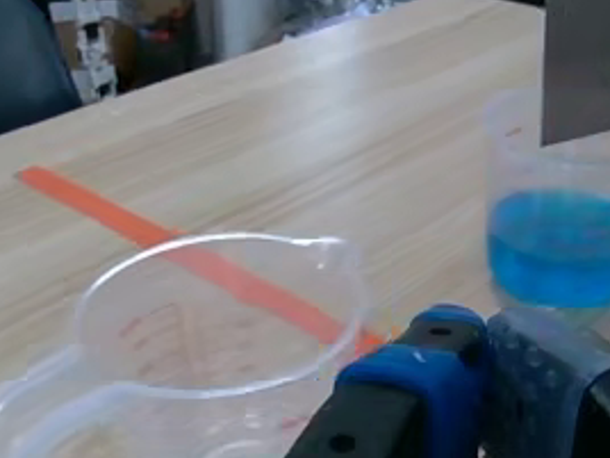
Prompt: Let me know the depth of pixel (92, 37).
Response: approximately 2152 mm

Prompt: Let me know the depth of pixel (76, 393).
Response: approximately 269 mm

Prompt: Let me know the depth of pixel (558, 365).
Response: approximately 89 mm

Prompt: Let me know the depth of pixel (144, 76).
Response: approximately 2437 mm

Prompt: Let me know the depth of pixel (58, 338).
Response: approximately 430 mm

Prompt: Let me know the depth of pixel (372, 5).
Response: approximately 2660 mm

